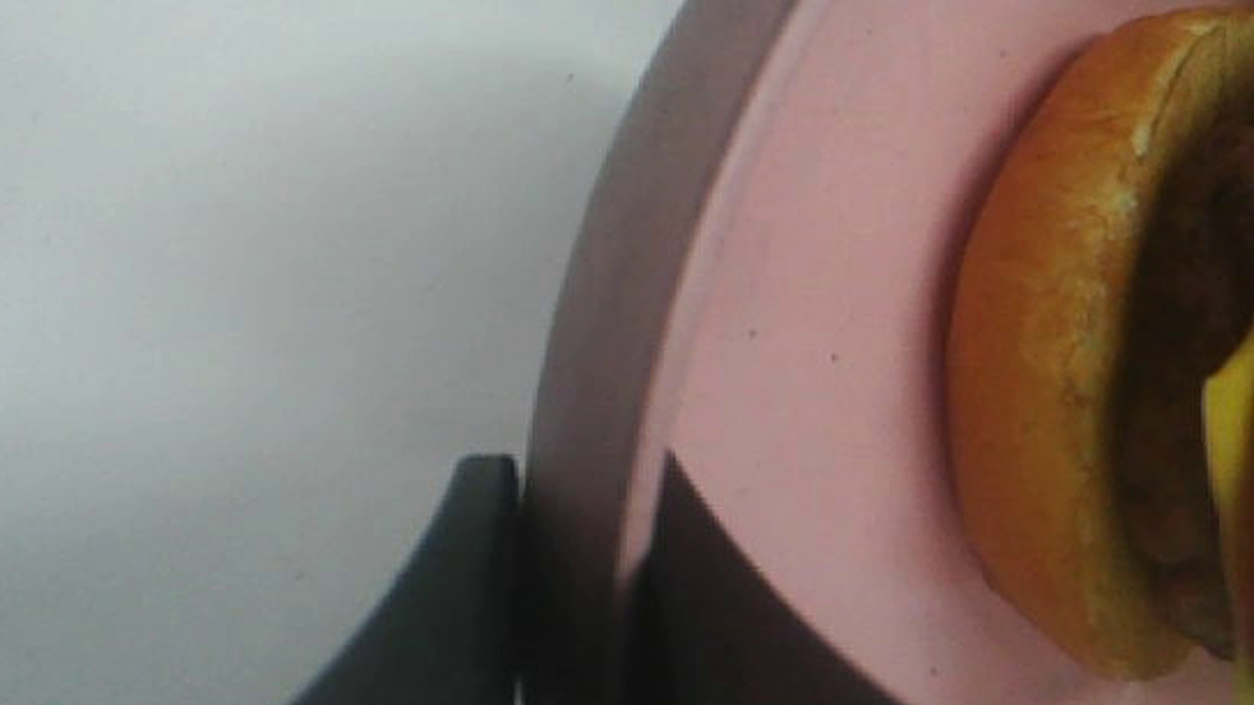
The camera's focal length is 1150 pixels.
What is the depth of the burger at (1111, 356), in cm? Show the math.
Actual size ≈ 8.7 cm
Edges: (1111, 33), (1111, 676)
Size in pixels = 676 − 33 = 643 px
Depth = focal length × actual size / size in pixels = 1150 × 8.7 / 643 = 15.6 cm
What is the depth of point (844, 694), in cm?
7.7
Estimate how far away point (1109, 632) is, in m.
0.150
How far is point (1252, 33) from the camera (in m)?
0.158
